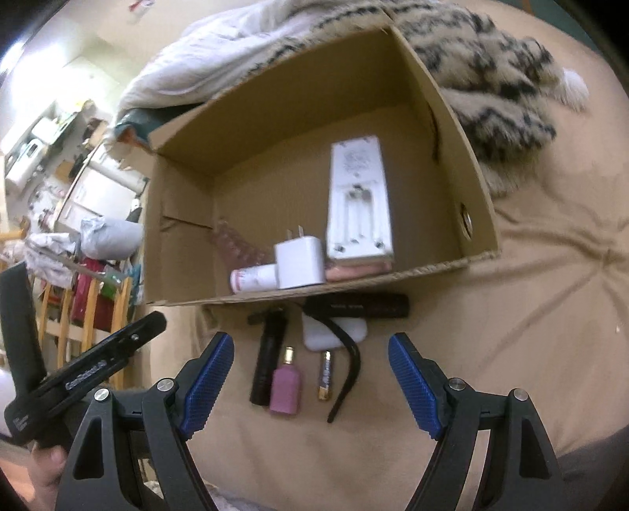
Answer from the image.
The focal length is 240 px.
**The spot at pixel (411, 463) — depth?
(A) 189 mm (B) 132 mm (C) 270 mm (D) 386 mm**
B

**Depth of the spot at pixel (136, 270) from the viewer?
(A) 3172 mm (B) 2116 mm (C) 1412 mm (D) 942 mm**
C

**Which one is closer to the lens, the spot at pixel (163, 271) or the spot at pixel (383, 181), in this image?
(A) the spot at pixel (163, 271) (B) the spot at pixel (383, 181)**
B

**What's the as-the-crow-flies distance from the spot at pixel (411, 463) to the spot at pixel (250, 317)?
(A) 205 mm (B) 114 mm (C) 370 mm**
A

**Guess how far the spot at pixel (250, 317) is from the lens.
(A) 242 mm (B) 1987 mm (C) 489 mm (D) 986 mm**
A

